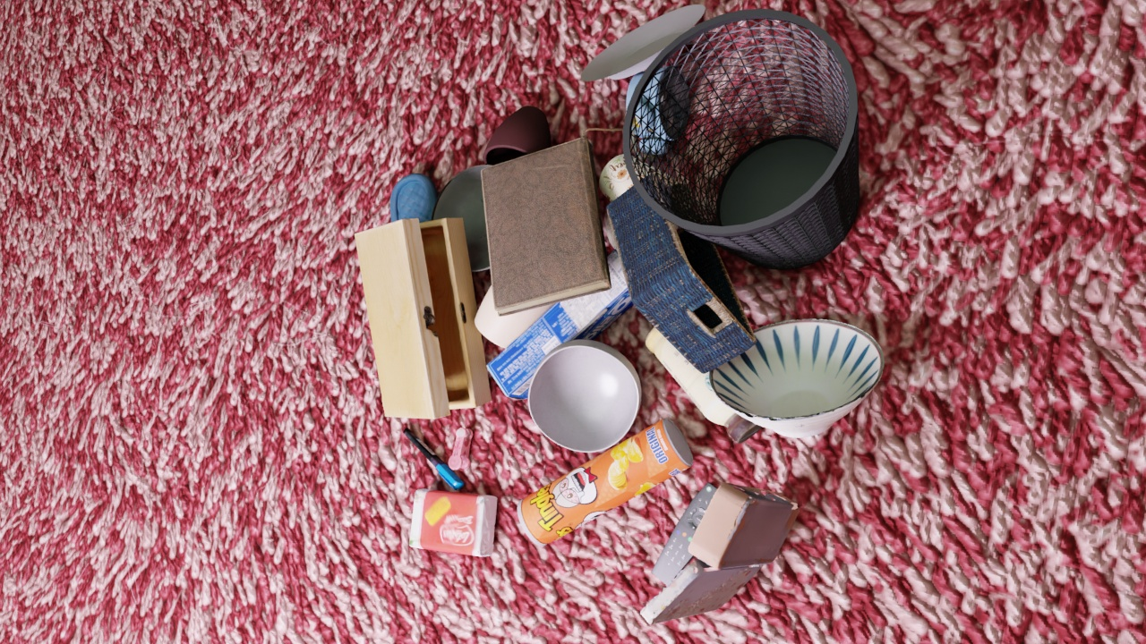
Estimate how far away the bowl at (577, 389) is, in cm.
98.7
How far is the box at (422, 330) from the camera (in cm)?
106.1
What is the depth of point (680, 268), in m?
0.863
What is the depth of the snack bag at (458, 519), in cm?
106.4
